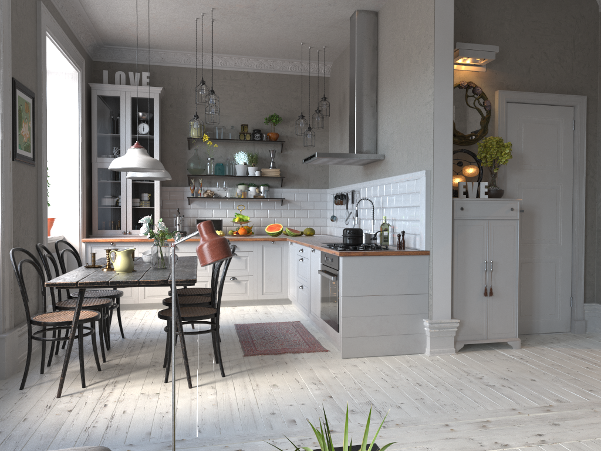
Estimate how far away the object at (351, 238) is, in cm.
438.6
